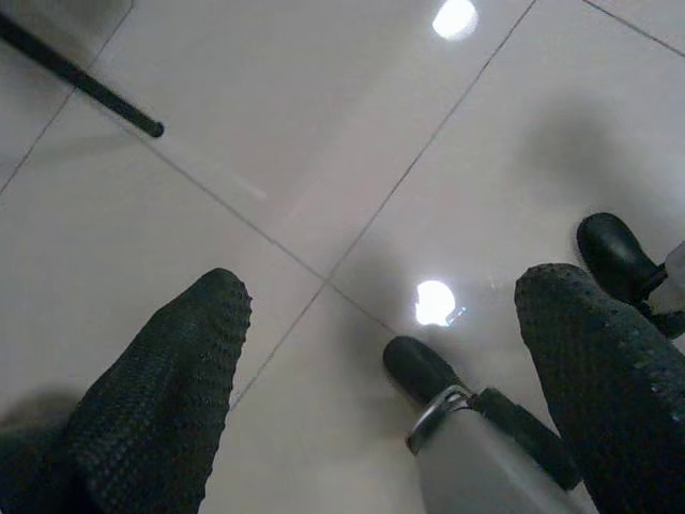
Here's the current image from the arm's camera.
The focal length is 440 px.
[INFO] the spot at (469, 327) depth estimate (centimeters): 62.4
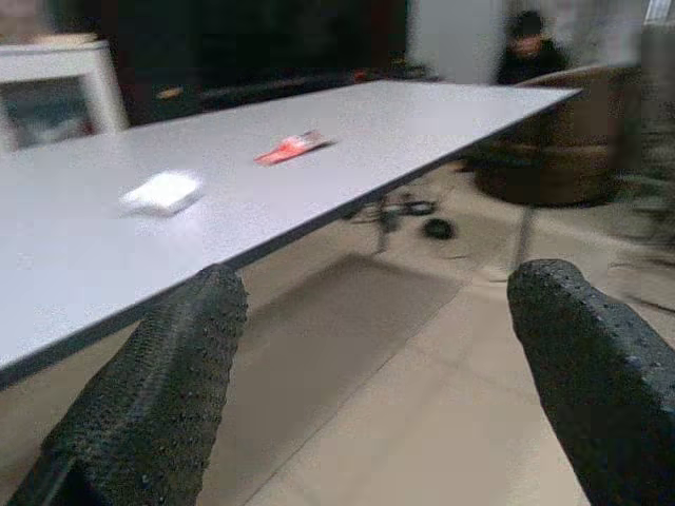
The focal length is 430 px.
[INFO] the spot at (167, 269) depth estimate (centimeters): 35.6
